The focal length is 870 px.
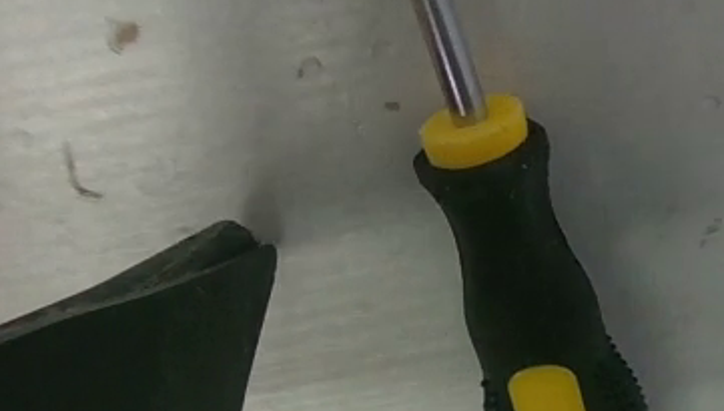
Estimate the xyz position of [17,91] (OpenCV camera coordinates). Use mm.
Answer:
(-55, -19, 150)

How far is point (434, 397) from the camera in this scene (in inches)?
7.12

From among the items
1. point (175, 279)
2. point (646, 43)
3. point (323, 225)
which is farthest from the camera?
point (323, 225)

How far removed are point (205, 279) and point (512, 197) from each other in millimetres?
48

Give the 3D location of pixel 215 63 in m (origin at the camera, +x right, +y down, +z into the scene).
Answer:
(-0.023, -0.023, 0.145)

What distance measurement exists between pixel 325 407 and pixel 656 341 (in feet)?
0.22

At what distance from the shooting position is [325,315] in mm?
171

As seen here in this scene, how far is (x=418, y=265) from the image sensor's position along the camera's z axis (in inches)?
6.45

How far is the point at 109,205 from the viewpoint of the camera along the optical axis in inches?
6.34

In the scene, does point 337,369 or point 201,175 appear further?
point 337,369

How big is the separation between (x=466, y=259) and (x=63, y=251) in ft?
0.24

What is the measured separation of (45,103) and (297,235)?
0.05 meters

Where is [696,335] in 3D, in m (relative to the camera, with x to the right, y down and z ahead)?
(0.067, 0.026, 0.169)

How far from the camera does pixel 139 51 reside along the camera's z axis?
145 mm

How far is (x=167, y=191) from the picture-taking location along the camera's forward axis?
0.520ft

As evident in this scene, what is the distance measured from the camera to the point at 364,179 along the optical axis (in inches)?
6.09

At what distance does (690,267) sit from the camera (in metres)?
0.16

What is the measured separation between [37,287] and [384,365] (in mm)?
65

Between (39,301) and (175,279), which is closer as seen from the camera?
(175,279)

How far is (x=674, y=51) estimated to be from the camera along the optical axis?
0.14m

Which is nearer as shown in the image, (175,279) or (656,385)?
(175,279)

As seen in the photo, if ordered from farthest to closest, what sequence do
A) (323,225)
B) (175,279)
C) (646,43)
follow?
(323,225) > (646,43) > (175,279)
